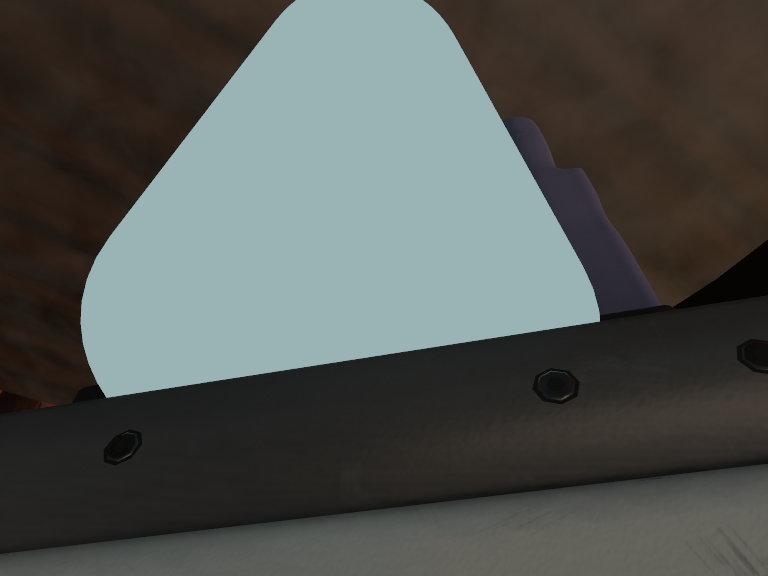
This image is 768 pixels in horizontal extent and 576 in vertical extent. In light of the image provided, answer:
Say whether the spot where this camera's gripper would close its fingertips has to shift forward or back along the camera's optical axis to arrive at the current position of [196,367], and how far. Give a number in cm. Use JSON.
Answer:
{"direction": "back", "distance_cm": 5.5}

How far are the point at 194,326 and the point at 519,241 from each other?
0.193 ft

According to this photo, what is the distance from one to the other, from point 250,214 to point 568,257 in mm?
85

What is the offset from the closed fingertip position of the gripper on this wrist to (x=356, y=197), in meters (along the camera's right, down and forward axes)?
(-0.006, 0.003, 0.010)

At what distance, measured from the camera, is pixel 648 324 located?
63 millimetres

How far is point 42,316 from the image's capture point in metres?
0.469

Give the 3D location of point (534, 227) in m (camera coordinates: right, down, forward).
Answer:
(0.016, -0.006, 0.058)

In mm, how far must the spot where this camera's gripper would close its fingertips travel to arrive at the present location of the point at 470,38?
222

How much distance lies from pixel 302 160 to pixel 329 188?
107 millimetres

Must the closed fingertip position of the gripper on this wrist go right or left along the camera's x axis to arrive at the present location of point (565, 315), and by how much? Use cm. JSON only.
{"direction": "right", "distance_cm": 2.7}

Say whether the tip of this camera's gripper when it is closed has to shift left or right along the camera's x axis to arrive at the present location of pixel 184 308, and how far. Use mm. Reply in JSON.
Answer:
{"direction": "left", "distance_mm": 32}

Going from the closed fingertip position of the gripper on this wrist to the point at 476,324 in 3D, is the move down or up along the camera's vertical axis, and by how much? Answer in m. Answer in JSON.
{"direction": "down", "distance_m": 0.036}

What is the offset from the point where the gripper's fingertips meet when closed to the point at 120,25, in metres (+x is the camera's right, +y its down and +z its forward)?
(-0.150, -0.123, 0.174)

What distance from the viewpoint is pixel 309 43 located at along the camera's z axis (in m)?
0.086

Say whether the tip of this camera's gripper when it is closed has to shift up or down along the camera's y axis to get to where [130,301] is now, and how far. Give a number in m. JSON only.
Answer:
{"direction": "down", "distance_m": 0.031}

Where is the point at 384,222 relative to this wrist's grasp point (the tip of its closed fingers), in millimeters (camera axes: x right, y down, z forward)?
(2, 11, 0)

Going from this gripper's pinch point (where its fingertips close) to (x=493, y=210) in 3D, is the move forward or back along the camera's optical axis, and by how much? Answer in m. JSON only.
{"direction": "back", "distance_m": 0.035}

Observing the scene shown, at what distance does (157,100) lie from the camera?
1.156 feet

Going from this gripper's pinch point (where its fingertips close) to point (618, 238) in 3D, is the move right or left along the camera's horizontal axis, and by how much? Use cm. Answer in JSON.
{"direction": "right", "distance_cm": 4.2}

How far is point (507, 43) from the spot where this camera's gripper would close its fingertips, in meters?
0.229
